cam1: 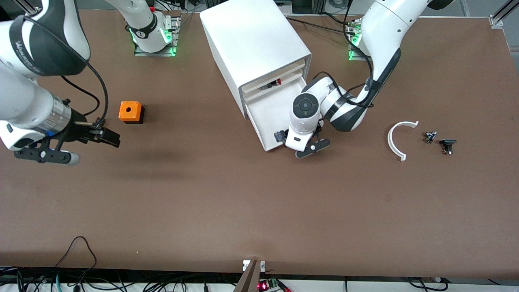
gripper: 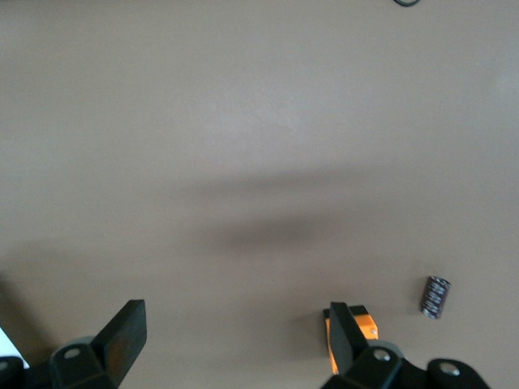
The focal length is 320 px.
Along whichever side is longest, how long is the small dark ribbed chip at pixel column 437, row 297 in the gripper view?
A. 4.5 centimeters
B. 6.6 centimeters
B
